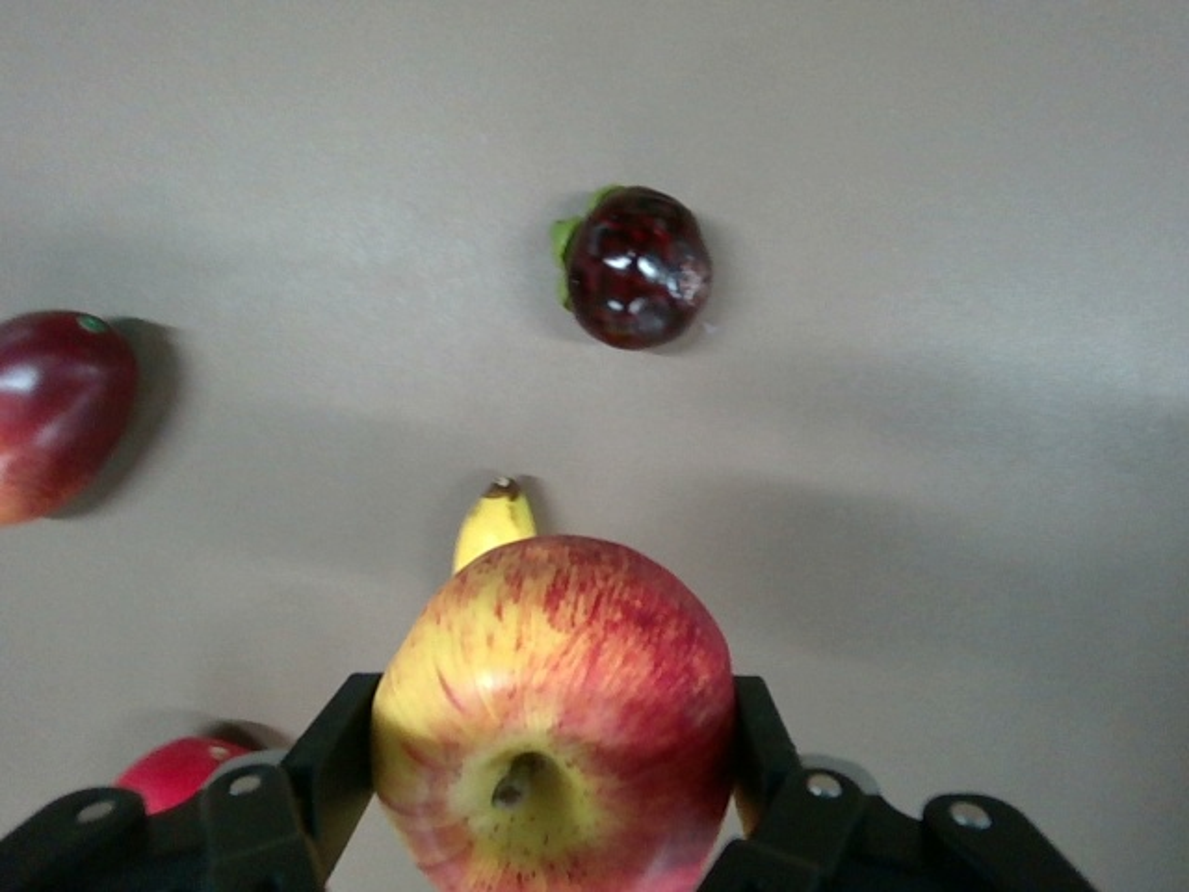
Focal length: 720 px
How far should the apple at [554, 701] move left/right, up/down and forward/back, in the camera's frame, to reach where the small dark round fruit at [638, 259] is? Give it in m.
right by 0.021, then up by 0.113, then forward by 0.144
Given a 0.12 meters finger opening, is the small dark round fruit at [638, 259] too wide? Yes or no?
No.
